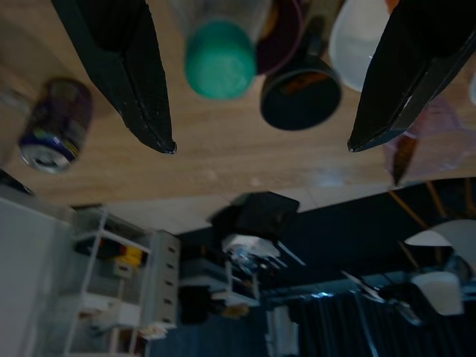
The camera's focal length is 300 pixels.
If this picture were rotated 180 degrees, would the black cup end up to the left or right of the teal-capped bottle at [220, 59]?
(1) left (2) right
(1) left
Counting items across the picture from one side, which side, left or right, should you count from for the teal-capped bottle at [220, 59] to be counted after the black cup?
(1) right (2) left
(1) right
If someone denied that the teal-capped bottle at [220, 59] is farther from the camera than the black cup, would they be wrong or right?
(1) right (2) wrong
(1) right
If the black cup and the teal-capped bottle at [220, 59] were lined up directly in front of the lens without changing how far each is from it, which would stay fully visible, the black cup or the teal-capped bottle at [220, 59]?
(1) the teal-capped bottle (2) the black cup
(1) the teal-capped bottle
